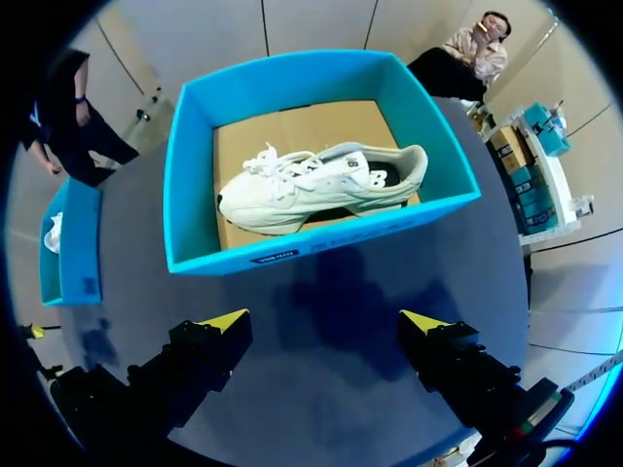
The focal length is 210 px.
What's the as-the-crow-flies distance from the white shoe at (311,186) to the spot at (339,132)?
=> 19.7 centimetres.
In three-dimensional space, how far apart are the spot at (232,252) and the spot at (333,299)?
=> 18.6 centimetres.
Could you figure out which of the spot at (160,200) and the white shoe at (311,186) is farther away?
=> The spot at (160,200).
What's the front-to-back distance from the spot at (232,252) to the spot at (333,299), relative to the camera?
=> 13.7 centimetres.
How far off is the spot at (255,121) from whoever took this picture?
=> 34.1 centimetres.
distance from camera to the spot at (339,130)?
=> 35.2 centimetres.
Camera-to-spot at (339,132) range?
=> 35.1 centimetres.
